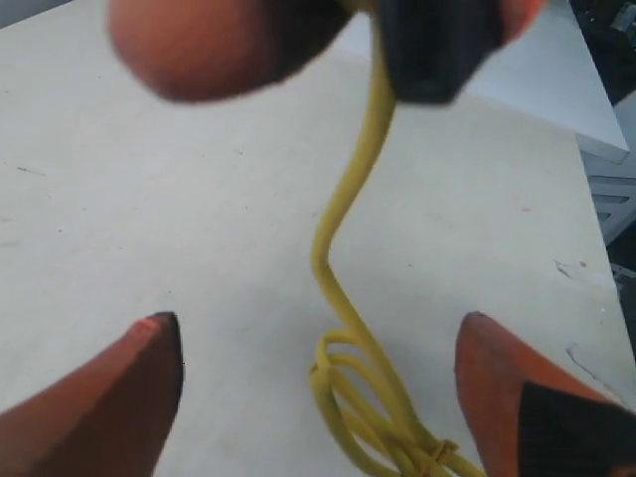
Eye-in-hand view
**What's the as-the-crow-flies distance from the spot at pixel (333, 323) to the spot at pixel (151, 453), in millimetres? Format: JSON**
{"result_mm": 256}

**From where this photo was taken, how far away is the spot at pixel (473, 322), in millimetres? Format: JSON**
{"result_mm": 111}

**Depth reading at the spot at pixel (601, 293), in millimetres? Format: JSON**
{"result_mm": 452}

